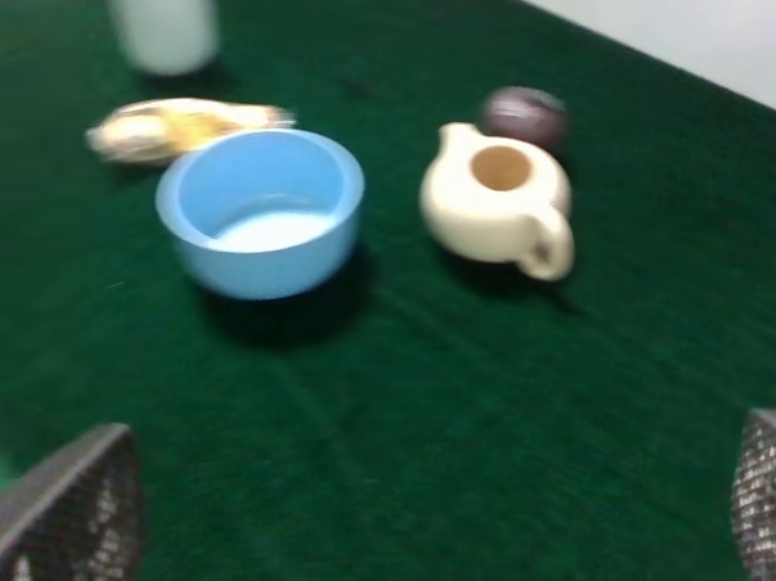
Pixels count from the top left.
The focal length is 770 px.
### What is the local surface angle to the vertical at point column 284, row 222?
Around 87°.

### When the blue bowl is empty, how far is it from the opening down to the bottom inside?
Around 5.3 cm.

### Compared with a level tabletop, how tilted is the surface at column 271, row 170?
Around 77°.

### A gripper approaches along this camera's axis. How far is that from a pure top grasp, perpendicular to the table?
Around 42°.

